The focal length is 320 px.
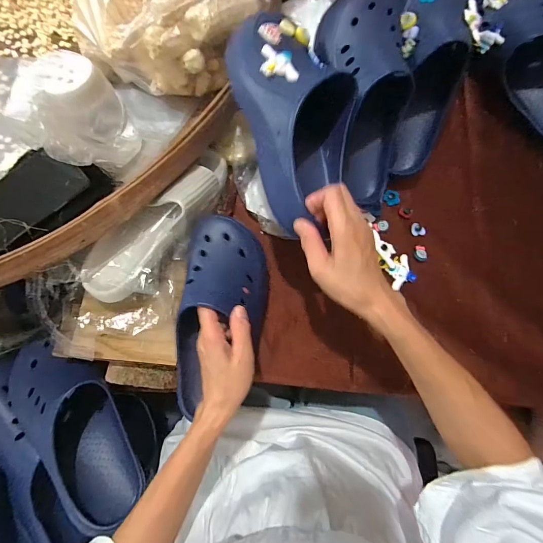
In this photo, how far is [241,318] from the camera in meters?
0.366

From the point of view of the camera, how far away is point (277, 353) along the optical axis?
0.458 meters

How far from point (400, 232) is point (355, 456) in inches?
13.78

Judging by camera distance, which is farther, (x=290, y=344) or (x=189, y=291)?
(x=290, y=344)

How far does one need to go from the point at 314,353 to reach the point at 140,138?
40.5cm

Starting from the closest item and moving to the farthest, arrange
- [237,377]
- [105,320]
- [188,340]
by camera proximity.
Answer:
[237,377] → [188,340] → [105,320]

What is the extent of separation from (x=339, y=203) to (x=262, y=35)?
23.5 cm

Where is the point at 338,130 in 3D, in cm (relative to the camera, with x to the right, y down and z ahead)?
(8.1, -17.2, 39.0)

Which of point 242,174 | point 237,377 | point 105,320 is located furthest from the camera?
point 242,174

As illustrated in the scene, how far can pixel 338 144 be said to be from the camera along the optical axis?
39.2 centimetres

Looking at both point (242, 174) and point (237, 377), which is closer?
point (237, 377)

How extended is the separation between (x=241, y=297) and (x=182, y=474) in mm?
190

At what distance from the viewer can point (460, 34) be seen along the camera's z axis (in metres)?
0.424

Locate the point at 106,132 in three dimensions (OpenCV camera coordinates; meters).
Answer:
(-0.219, -0.184, 0.415)

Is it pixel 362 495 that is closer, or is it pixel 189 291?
pixel 189 291

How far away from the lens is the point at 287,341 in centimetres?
46.1

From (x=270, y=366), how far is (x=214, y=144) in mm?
336

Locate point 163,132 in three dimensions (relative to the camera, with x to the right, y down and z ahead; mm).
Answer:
(-169, -217, 493)

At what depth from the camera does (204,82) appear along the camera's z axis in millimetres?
478

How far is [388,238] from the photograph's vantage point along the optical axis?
1.668 feet

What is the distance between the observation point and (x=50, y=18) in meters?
0.542

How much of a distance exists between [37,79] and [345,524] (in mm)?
634

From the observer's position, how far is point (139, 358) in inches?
17.97
